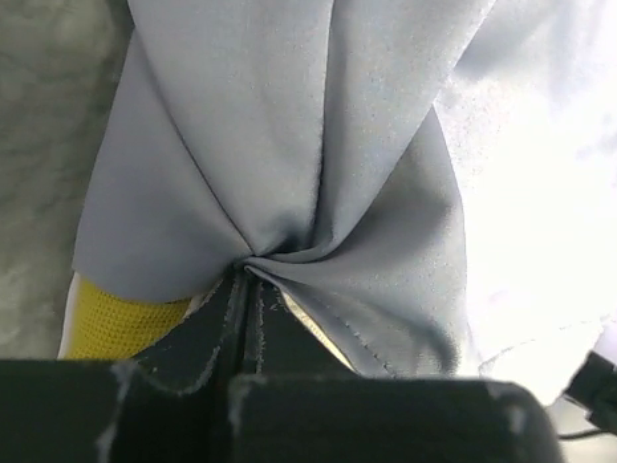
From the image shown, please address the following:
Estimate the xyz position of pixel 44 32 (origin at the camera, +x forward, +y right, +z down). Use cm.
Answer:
(11.9, -6.4, -4.8)

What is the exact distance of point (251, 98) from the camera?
0.141 metres

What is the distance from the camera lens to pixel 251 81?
0.141 m

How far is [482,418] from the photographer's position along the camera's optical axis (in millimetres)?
33

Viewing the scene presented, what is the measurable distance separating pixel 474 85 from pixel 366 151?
12.0 centimetres

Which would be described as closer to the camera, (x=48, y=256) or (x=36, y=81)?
(x=36, y=81)

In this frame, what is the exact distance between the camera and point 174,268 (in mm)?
143

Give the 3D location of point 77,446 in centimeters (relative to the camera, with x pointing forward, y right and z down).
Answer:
(3.1, -1.4, 1.3)

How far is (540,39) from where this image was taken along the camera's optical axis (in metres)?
0.277

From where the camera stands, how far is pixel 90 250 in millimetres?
143

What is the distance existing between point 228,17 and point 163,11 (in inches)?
0.69

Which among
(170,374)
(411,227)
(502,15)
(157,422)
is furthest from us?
(502,15)

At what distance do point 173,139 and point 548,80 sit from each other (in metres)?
0.243

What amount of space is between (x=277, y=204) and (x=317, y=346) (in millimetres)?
64

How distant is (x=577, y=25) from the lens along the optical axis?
29.6 cm

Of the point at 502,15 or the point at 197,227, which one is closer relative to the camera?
the point at 197,227

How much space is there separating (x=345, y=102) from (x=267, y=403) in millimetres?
136

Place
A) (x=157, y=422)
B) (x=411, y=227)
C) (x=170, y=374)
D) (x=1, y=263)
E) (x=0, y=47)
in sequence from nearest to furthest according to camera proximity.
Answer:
(x=157, y=422) → (x=170, y=374) → (x=0, y=47) → (x=1, y=263) → (x=411, y=227)

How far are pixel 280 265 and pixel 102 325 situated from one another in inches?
2.09

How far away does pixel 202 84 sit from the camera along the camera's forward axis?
134mm

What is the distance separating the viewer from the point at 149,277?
14.3 centimetres

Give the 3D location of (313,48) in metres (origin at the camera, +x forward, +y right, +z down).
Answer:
(0.148, 0.001, -0.053)
